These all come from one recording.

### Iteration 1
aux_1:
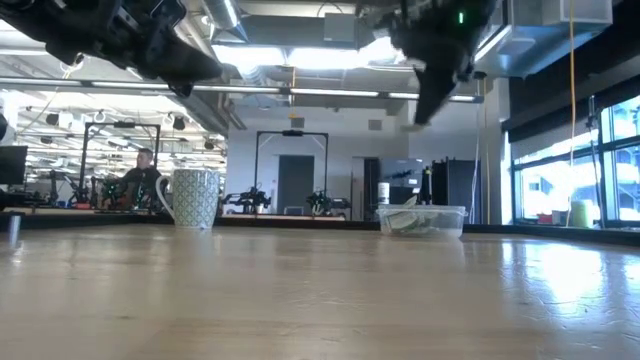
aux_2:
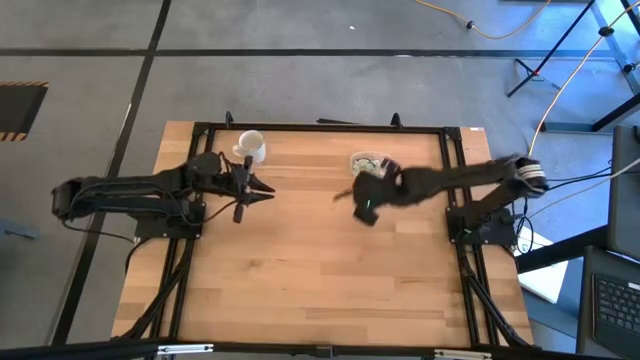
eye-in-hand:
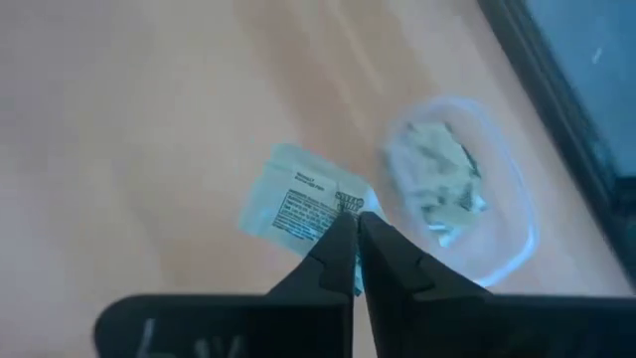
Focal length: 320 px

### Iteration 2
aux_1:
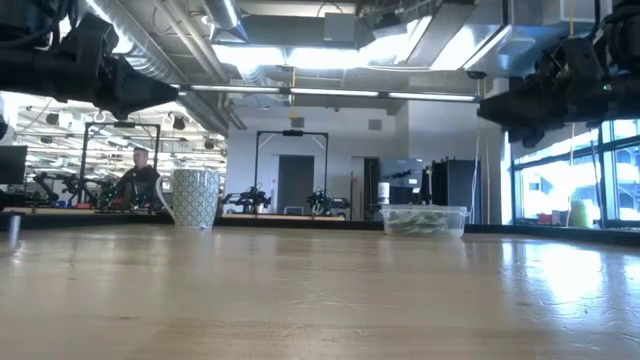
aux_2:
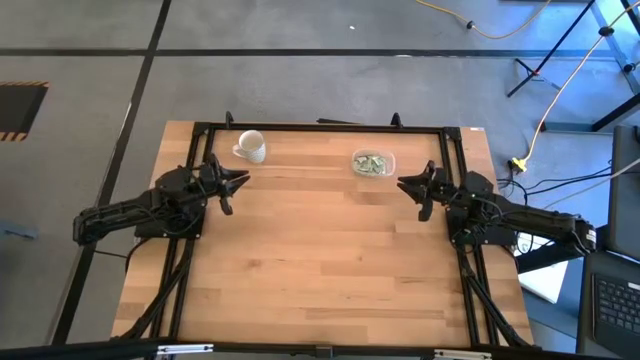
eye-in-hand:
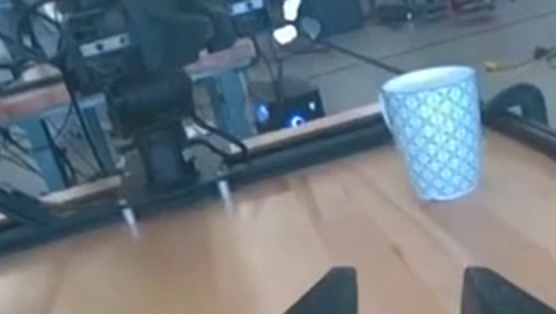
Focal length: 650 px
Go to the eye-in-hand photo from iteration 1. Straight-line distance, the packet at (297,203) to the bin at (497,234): 0.263 metres.
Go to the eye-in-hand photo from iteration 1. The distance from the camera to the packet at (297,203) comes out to 0.102 metres.
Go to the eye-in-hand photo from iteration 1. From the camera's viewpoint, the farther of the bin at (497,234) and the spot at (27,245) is the bin at (497,234).
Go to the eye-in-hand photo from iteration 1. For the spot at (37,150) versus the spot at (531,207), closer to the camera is the spot at (37,150).
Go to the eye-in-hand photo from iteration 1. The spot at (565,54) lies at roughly 0.339 metres from the camera.
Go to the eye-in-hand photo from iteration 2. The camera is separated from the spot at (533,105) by 0.714 metres.
